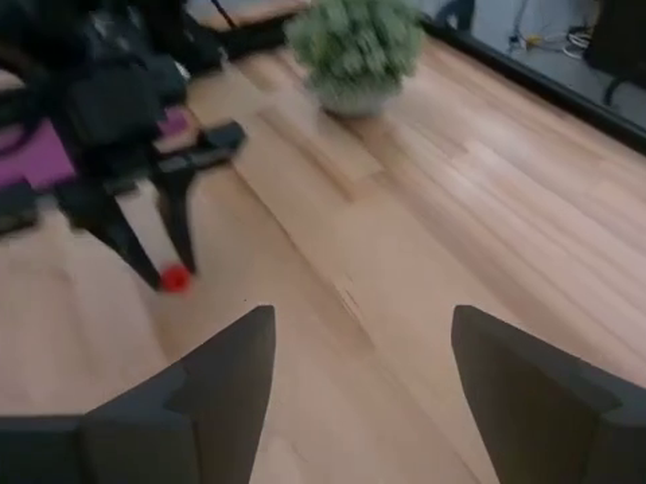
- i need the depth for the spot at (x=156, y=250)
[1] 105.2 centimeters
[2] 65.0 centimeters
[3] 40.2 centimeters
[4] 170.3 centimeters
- [3]
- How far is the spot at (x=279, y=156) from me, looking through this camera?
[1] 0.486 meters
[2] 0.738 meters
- [1]
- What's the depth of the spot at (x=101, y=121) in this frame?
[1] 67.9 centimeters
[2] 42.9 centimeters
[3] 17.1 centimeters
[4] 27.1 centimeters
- [4]
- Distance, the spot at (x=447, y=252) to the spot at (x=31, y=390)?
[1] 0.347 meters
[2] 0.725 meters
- [1]
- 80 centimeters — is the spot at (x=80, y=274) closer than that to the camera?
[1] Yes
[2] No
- [1]
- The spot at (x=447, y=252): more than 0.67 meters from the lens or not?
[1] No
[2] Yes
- [1]
